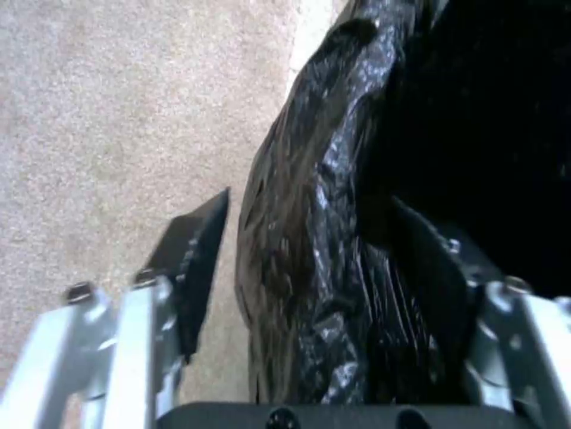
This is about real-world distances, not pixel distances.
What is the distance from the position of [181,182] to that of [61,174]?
11.6cm

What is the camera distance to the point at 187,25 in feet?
1.195

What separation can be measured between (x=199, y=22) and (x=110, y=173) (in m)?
0.180

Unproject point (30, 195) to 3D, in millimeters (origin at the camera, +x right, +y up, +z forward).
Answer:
(-249, 14, 282)

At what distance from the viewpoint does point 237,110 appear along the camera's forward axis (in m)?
0.356

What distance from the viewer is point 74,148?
30.1 centimetres

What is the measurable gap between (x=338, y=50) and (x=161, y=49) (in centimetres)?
30.7

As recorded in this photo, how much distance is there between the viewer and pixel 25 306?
26.7 centimetres

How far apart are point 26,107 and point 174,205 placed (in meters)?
0.163

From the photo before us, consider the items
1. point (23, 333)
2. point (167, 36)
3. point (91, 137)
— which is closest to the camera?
point (23, 333)

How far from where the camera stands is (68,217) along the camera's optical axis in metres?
0.288

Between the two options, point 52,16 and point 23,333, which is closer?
point 23,333

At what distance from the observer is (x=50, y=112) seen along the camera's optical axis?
11.79 inches

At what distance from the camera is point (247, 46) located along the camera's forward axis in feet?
1.242

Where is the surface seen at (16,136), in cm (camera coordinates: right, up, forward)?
(-26.6, 5.8, 28.6)

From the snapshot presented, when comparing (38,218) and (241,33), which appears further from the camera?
(241,33)

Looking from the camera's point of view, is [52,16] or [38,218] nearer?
[38,218]

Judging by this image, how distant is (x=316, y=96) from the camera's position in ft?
0.372

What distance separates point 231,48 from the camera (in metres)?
0.372

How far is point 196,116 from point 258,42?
11.8cm

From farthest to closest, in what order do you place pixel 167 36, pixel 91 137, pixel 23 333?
1. pixel 167 36
2. pixel 91 137
3. pixel 23 333

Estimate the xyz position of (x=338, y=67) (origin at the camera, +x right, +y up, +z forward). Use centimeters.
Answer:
(2.0, 4.2, 11.1)

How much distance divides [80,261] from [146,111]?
13.7cm
